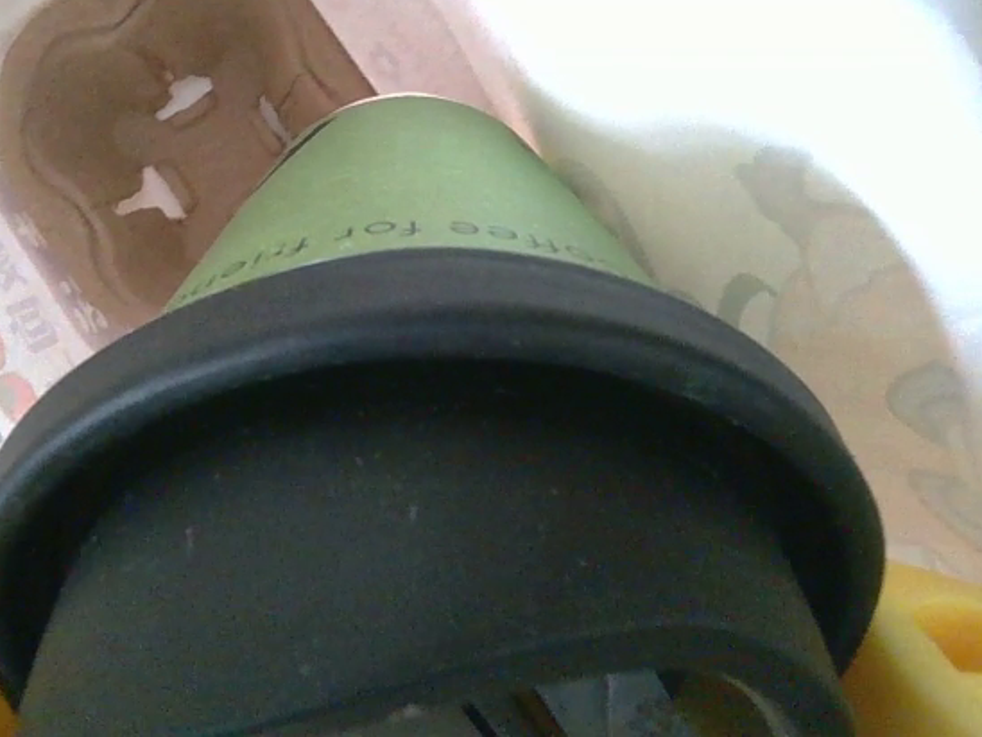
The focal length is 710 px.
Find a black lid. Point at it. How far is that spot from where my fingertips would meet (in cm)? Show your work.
Where the fingertips would meet: pixel (427, 575), depth ≈ 9.3 cm
Black lid: pixel (604, 486), depth ≈ 5.5 cm
Forward = object depth - fingertip depth = 5.5 - 9.3 = -3.8 cm
Right of the fingertips ≈ 1.3 cm
Down from the fingertips ≈ -2.1 cm
Straight-line distance = √(forward² + right² + down²) = √((-3.8)² + 1.3² + (-2.1)²) = 4.5 cm
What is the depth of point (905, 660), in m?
0.08
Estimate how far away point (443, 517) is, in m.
0.05
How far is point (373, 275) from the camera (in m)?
0.06
